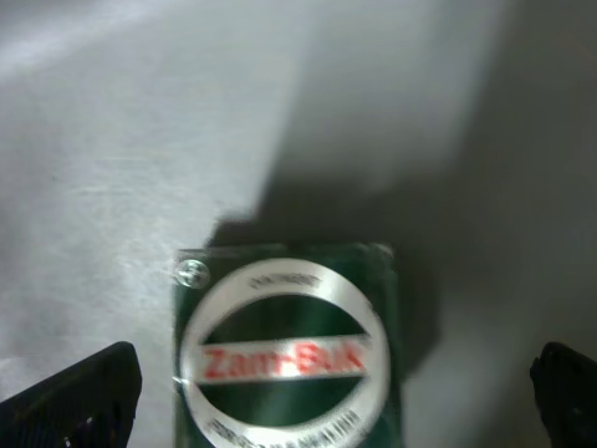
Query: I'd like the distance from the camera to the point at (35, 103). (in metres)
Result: Approximately 0.132 metres.
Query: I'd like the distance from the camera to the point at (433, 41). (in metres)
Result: Approximately 0.126 metres.
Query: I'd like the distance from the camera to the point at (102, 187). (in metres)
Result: Approximately 0.136 metres.
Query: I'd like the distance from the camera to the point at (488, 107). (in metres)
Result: Approximately 0.130 metres.
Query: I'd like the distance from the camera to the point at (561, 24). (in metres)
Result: Approximately 0.124 metres.
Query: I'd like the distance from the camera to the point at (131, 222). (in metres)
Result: Approximately 0.138 metres.
